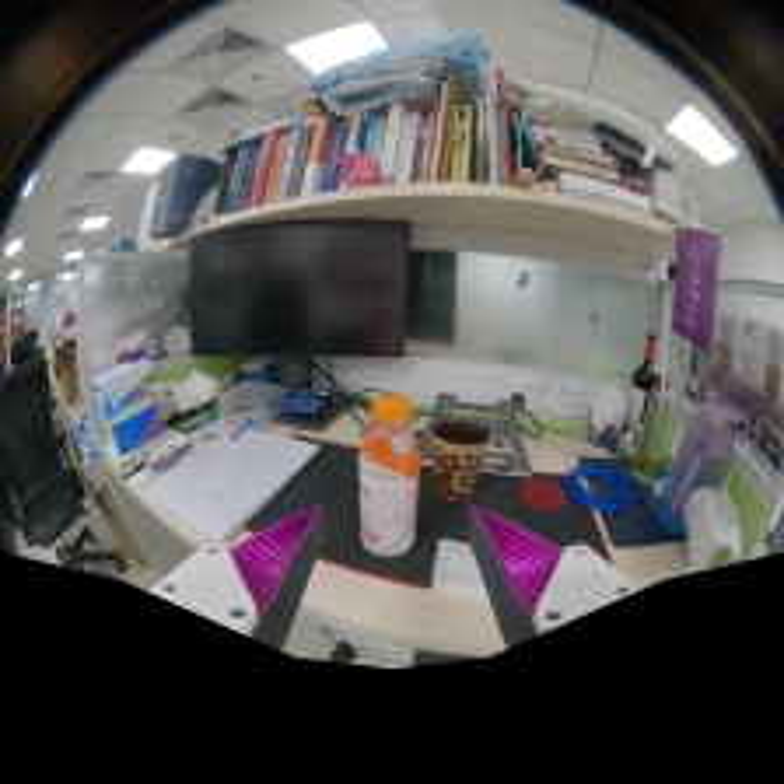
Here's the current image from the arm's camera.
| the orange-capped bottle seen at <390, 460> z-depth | 28.9 centimetres |
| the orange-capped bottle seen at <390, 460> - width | 5.6 centimetres |
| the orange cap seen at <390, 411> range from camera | 28.8 centimetres |
